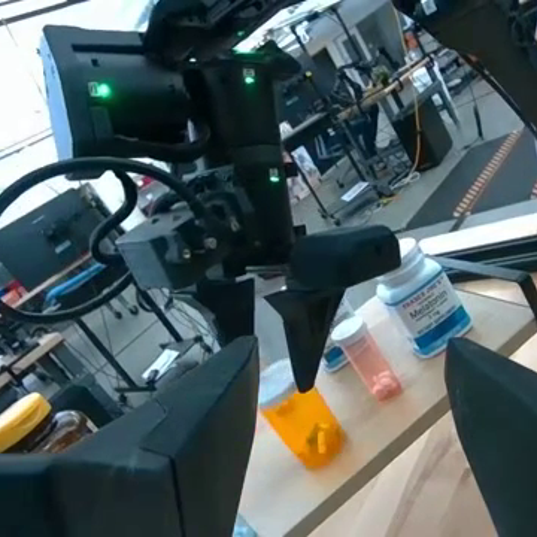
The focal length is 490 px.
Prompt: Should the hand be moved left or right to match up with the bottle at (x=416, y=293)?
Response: Right, judging by the image.

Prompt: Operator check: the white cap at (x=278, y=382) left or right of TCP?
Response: Left, as far as I can tell.

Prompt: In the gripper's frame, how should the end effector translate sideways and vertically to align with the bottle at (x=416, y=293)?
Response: In the gripper's own frame, pointing the fingers straight at the bottle at (x=416, y=293) calls for a shift of 0.068 m right and 0.081 m down.

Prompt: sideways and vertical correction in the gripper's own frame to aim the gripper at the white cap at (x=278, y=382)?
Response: Move the gripper 0.033 m left and 0.127 m down.

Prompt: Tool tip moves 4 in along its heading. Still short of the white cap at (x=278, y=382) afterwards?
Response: Yep.

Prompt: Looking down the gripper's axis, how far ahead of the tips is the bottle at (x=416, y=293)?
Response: Approx. 0.236 m.

